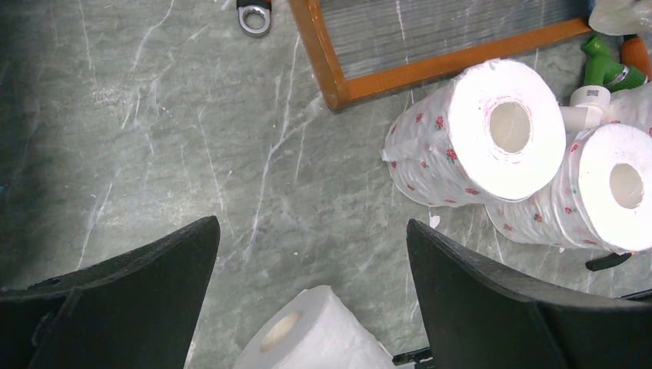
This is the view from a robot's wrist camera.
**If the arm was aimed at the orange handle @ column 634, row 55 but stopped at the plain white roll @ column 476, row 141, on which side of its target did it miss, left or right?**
left

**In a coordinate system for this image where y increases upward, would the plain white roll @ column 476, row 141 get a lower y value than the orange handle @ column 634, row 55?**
yes

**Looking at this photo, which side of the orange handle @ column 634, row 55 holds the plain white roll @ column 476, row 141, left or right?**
left

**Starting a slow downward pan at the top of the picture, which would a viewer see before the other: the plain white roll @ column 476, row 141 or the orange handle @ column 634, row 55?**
the orange handle

